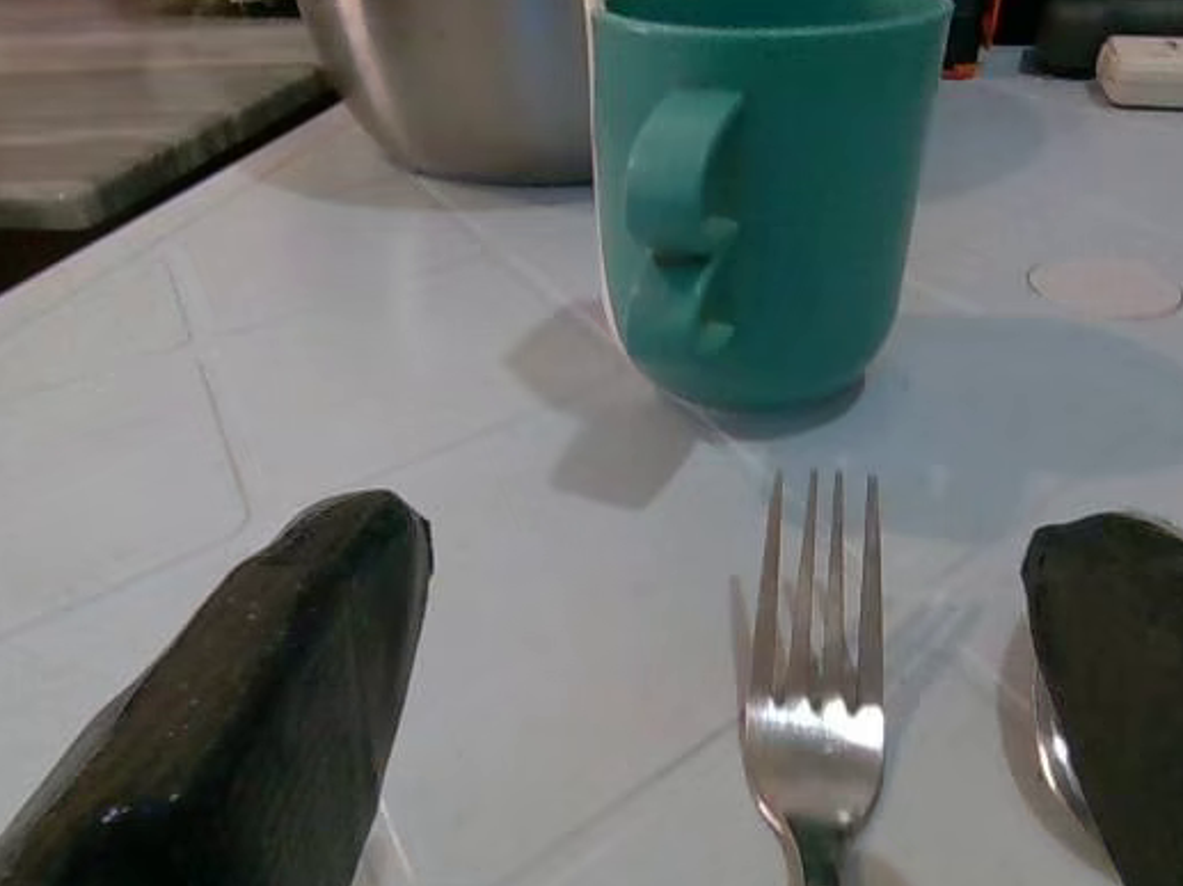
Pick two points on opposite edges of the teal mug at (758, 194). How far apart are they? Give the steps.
Actual size ≈ 7.3 cm
Opposite edges: (593, 174), (913, 214)
Size in pixels = √((913 − 593)² + (214 − 174)²) = 322 px
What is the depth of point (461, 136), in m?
0.389
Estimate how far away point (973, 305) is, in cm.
29.3
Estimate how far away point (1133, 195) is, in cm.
37.0
